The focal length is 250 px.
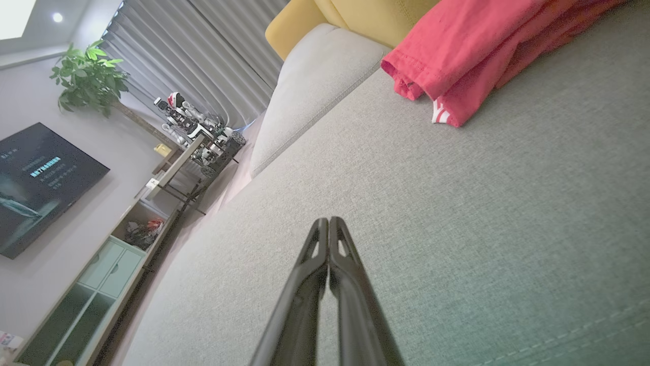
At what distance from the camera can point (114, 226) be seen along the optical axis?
2.363 meters

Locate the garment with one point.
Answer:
(464, 56)

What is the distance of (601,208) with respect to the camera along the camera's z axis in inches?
4.99

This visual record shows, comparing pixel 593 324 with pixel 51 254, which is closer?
pixel 593 324

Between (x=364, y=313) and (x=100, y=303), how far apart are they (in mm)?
2588

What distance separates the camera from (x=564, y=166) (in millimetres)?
146

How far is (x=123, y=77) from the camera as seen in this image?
2.927 meters

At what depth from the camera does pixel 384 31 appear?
65.2cm

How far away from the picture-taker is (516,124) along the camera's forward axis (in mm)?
179

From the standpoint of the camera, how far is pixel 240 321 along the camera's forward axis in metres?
0.267

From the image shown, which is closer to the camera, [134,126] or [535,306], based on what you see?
[535,306]

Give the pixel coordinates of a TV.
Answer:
(35,183)

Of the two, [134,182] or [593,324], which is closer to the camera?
[593,324]

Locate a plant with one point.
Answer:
[88,77]

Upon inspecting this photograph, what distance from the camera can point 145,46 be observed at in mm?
3183

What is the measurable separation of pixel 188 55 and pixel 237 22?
0.802 meters

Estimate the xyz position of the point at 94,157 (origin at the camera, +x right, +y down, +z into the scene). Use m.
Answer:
(-2.438, -0.489, 2.576)

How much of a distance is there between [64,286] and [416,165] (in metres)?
2.739

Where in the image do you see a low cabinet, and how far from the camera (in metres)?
(101, 275), 1.830 metres

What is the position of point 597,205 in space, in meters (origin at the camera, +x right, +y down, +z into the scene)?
(0.146, 0.001, 0.128)

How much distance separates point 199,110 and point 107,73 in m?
1.135
